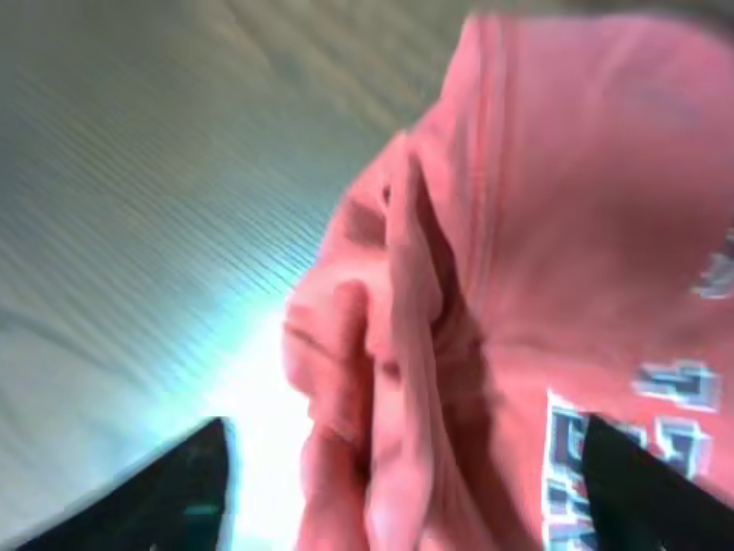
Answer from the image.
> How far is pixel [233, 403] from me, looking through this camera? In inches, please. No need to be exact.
10 in
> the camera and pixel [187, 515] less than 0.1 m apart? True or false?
true
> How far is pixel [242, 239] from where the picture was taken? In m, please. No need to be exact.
0.25 m
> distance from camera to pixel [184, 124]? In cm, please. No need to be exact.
25 cm
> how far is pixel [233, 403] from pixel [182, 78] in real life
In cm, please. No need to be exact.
17 cm
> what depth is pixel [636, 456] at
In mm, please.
71 mm
